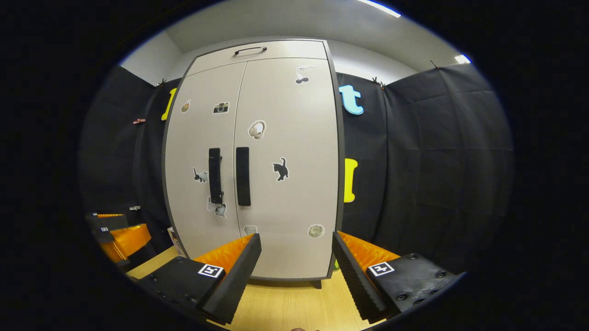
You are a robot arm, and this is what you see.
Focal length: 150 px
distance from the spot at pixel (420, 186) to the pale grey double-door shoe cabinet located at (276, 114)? about 91.3 cm
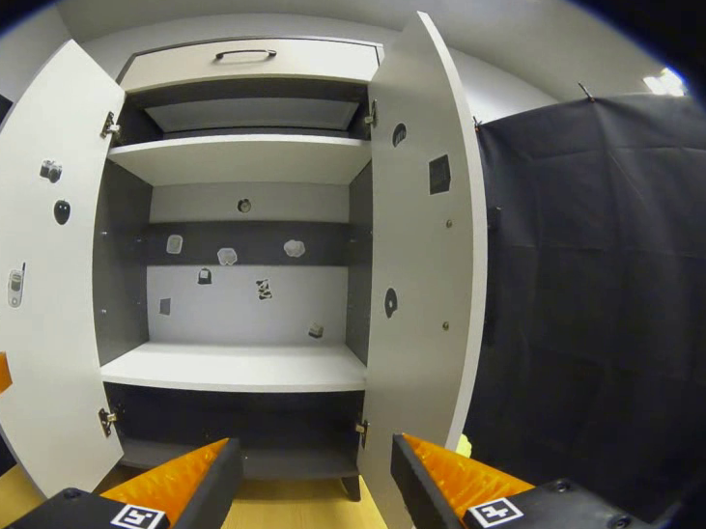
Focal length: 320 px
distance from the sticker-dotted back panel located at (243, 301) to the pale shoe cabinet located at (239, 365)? about 21.3 cm
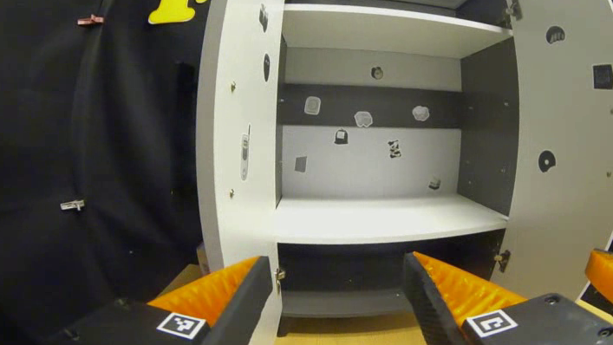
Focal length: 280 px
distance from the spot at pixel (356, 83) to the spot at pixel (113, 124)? about 21.2 cm
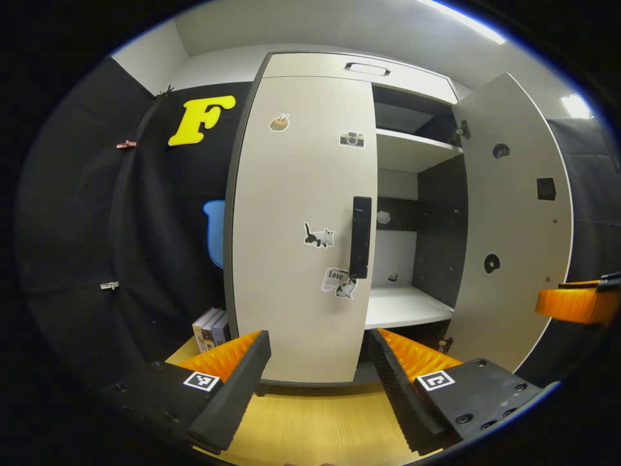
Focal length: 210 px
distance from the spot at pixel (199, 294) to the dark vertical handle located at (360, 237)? about 72.0 cm
